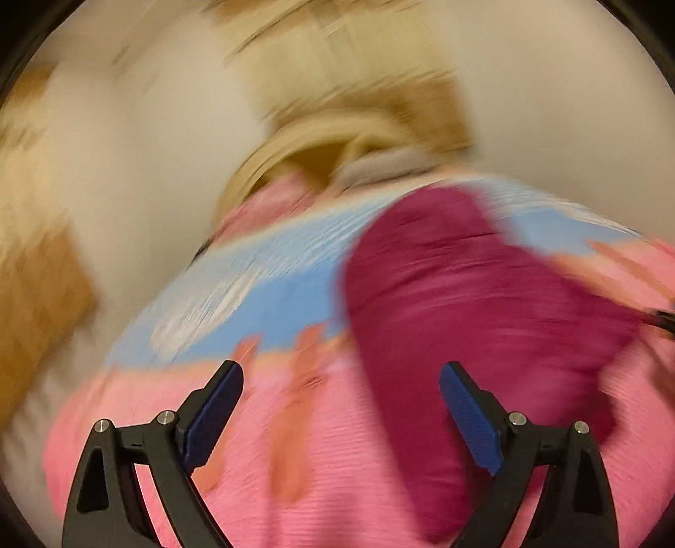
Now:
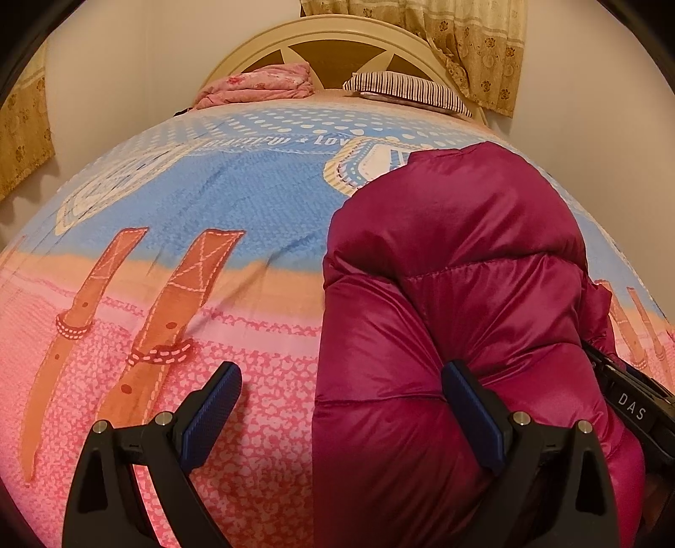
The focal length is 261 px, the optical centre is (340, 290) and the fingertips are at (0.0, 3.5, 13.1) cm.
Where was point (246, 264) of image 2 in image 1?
[331, 340]
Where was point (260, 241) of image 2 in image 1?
[337, 324]
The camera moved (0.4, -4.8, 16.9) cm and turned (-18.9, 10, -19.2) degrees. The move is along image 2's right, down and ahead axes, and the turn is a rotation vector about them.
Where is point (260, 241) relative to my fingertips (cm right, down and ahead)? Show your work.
In image 1: (337, 324)
Lens distortion: too large to triangulate
Estimated depth ≈ 20.4 cm
Right of the camera ≈ -6.5 cm
Down from the camera ≈ -4.0 cm
Offset = (right, down, depth) - fingertips = (-6.5, -4.0, 20.4) - (0.0, 3.5, 13.1) = (-6.5, -7.5, 7.3) cm
Would the fingertips close on that exact spot? no
